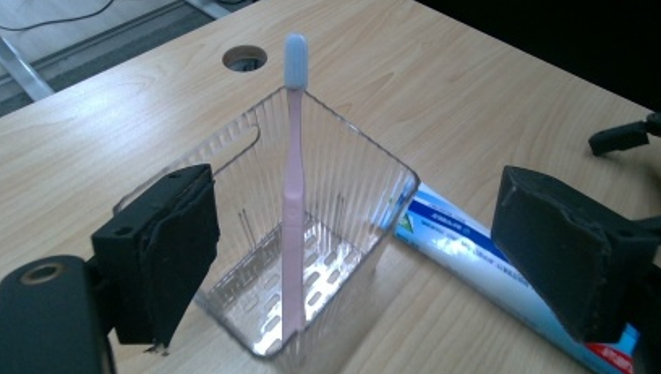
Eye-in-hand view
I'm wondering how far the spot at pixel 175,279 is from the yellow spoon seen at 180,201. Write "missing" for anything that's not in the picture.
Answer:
missing
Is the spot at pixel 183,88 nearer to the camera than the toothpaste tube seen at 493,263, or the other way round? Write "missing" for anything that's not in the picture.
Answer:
the toothpaste tube seen at 493,263
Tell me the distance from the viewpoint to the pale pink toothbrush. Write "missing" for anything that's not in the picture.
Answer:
about 7.6 inches
